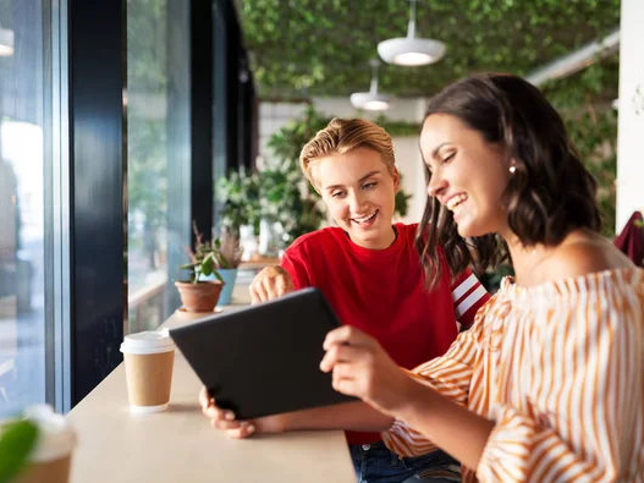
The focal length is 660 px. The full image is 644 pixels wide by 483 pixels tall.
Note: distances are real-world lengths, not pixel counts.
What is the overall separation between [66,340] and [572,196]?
4.15ft

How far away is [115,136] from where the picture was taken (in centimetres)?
176

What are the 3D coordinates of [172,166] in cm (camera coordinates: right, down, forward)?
(-82, -41, 362)

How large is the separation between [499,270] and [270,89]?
5881mm

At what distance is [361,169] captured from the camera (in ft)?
5.15

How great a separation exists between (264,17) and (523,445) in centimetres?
613

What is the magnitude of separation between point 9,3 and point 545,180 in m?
1.10

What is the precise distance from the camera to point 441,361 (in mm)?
1292

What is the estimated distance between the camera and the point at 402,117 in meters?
11.9

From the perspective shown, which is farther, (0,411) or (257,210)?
(257,210)

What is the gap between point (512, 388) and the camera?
3.35 ft

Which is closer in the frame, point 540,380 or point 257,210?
point 540,380

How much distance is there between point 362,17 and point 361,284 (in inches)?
209

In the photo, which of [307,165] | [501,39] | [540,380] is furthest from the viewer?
[501,39]

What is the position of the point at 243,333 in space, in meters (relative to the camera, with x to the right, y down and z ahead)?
(-0.12, 0.14, 0.98)

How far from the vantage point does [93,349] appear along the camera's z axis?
174 centimetres

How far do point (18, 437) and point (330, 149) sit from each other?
127cm

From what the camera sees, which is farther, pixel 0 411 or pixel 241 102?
pixel 241 102

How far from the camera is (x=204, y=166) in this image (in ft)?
13.2

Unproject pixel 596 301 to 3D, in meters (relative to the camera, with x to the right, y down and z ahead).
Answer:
(0.39, 0.08, 0.91)

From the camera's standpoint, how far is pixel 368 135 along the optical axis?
158cm

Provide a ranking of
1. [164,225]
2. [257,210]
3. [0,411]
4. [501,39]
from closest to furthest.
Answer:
[0,411] → [164,225] → [257,210] → [501,39]

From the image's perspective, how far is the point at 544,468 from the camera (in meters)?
0.92
